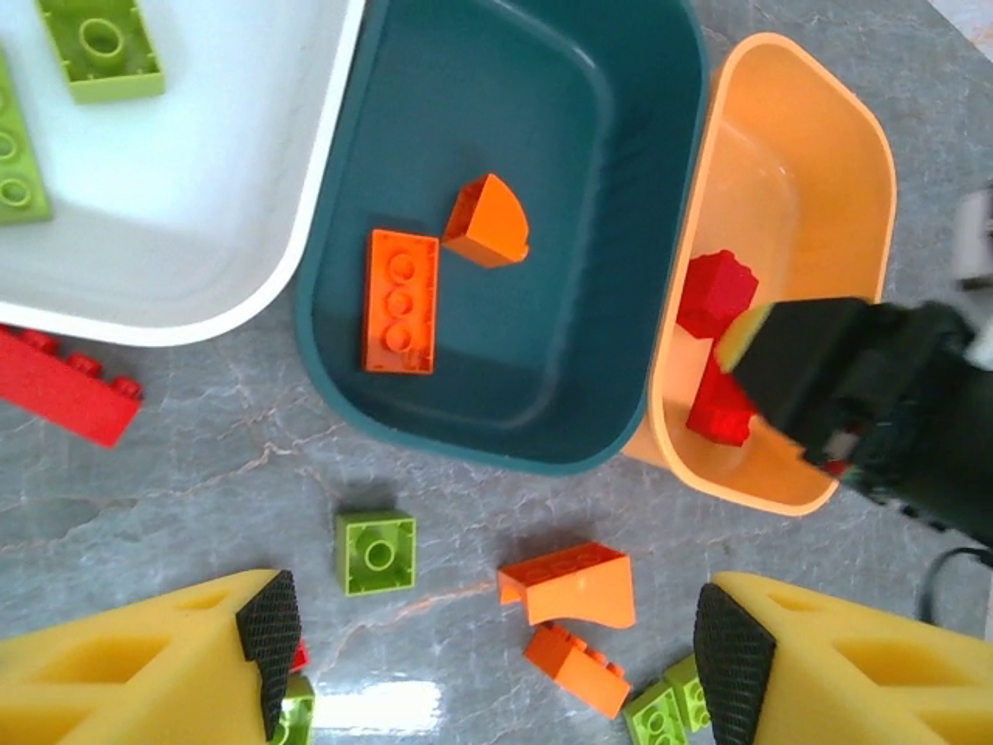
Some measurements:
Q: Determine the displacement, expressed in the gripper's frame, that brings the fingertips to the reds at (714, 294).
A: The hand-frame displacement from the fingertips to the reds at (714, 294) is 12.1 centimetres to the right, 3.6 centimetres down and 25.9 centimetres forward.
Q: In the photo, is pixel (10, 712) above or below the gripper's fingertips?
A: Pixel (10, 712) appears below the gripper's fingertips in the photo.
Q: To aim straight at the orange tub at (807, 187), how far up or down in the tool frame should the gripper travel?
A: Should be 0.7 centimetres up.
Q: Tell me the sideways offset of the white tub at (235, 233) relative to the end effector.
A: For the white tub at (235, 233): 11.2 centimetres to the left.
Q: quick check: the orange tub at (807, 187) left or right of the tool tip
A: Right, judging by the image.
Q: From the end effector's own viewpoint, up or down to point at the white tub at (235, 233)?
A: Go up to aim at the white tub at (235, 233).
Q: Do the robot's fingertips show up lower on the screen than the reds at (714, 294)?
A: Yes.
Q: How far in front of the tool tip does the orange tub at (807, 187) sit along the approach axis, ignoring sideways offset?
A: Close to 35.9 centimetres.
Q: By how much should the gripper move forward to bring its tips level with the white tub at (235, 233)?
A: That'd be 18.7 centimetres.
